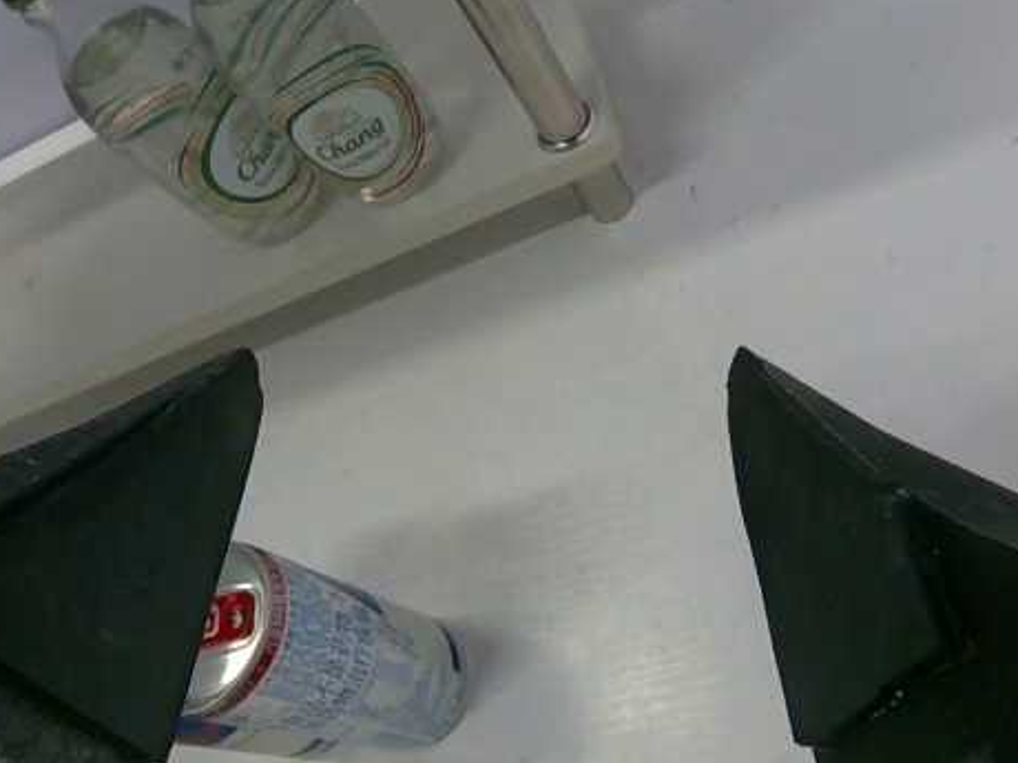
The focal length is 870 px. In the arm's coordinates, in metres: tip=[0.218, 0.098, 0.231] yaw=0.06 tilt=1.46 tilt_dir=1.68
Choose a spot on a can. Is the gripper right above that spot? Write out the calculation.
Can: at (313, 662)
Going straight down, the gripper lands at: (767, 622)
Error right in the picture ~ -0.125 m
Error up in the picture ~ -0.023 m
Picture right, in the arm's axes = (cos(yaw), sin(yaw)) = (cos(0.06), sin(0.06)) = (0.998, 0.060)
Picture up, in the arm's axes = (-sin(yaw), cos(yaw)) = (-0.060, 0.998)
Move = error right * picture right + error up * picture up = -0.125 * (0.998, 0.060) + (-0.023) * (-0.060, 0.998) = (-0.123, -0.030) m
Goal = tip + move = (0.218, 0.098) + (-0.123, -0.030) = (0.095, 0.068) m
Distance to move = sqrt((-0.123)**2 + (-0.030)**2) = 0.127 m
Lined up (within 0.02 m)? 0.127 >= 0.02, so no
